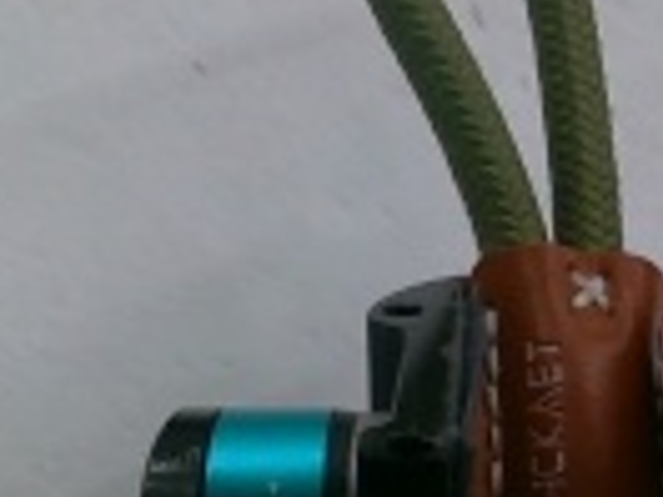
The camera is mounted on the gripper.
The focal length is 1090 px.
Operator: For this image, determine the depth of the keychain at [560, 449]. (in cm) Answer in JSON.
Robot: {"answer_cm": 9.1}
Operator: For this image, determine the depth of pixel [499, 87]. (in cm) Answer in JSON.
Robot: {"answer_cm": 20.3}
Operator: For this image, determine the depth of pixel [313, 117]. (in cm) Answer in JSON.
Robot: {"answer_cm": 19.2}
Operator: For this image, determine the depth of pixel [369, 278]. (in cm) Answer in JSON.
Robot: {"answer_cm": 17.6}
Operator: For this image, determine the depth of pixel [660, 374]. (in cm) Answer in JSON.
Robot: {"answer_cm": 9.6}
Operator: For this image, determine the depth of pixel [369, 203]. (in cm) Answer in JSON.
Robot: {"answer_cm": 18.4}
